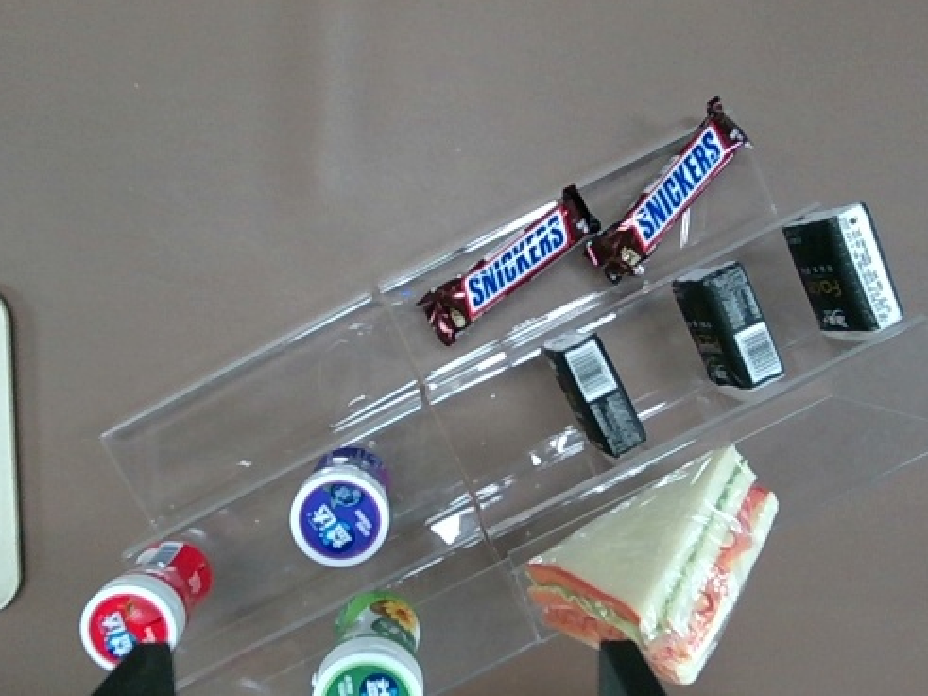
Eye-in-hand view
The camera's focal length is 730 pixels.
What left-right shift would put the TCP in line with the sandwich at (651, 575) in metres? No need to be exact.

Right 0.11 m

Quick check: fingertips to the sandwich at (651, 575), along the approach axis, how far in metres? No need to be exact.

0.19 m

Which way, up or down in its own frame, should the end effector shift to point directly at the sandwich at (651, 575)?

Down

